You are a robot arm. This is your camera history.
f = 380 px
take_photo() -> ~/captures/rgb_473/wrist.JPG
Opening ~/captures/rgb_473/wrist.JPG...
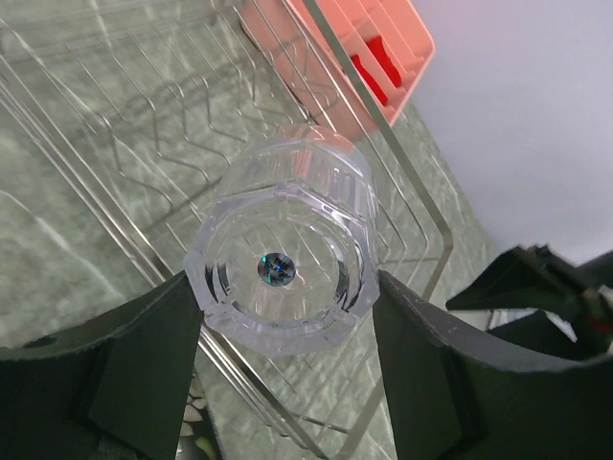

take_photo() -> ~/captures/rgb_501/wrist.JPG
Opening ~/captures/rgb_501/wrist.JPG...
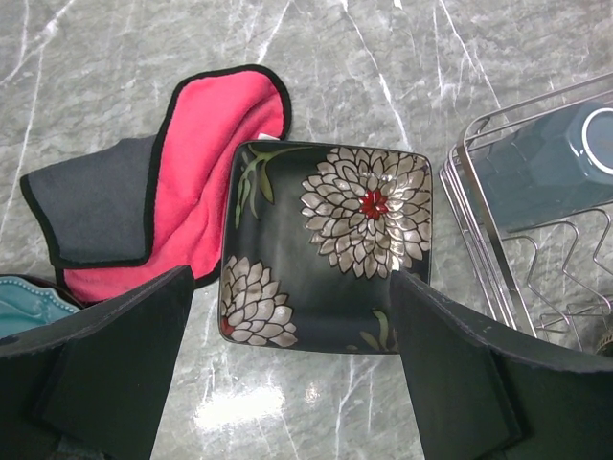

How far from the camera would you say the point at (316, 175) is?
approx. 0.37 m
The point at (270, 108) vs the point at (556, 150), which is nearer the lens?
the point at (556, 150)
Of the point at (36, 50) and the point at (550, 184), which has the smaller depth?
the point at (550, 184)
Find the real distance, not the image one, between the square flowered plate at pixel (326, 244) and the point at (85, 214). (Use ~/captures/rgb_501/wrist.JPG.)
approx. 0.23 m
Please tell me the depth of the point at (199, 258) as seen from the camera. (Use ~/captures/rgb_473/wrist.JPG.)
approx. 0.13 m
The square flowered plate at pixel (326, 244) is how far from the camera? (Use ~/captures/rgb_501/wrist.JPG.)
approx. 0.37 m
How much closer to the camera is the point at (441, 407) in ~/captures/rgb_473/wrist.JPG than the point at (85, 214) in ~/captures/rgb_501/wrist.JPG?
0.29 m
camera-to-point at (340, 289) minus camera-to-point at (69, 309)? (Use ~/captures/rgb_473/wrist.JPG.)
approx. -0.15 m
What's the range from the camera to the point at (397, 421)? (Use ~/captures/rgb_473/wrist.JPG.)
approx. 0.10 m
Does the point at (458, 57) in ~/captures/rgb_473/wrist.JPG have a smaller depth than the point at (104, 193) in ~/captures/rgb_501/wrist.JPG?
nope
